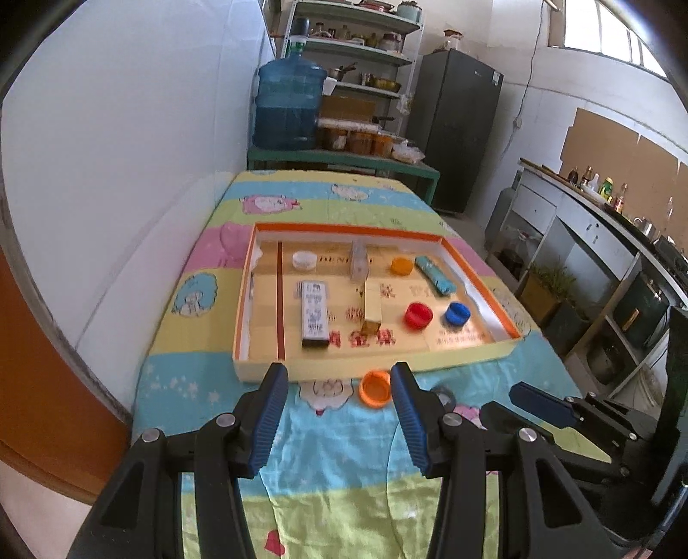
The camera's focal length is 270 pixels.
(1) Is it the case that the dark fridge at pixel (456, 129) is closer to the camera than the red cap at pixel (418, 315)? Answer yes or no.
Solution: No.
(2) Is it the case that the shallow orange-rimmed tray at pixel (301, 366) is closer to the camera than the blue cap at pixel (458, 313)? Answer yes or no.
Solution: Yes.
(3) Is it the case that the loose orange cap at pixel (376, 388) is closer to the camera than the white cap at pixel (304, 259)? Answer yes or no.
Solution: Yes.
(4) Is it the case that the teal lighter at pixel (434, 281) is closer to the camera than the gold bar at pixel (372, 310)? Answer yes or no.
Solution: No.
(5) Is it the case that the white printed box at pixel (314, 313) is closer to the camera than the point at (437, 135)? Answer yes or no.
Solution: Yes.
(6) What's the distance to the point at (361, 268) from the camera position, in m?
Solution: 0.308
